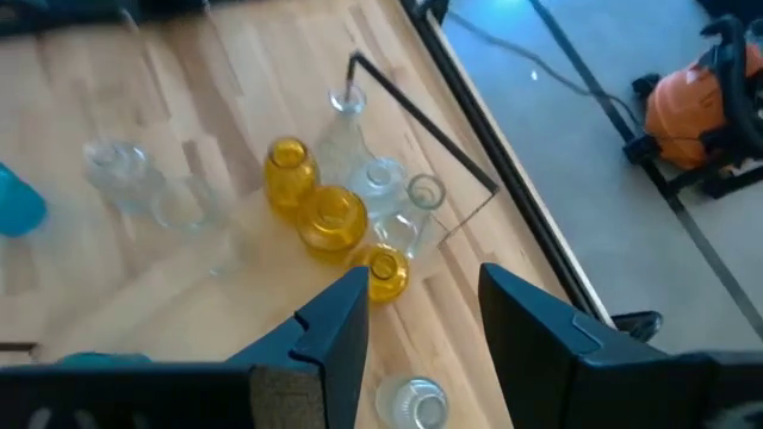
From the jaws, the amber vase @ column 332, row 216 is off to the left as seen in the photo.
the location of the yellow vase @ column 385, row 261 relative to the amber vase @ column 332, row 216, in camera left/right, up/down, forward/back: 51 mm to the right, 42 mm down and 7 mm back
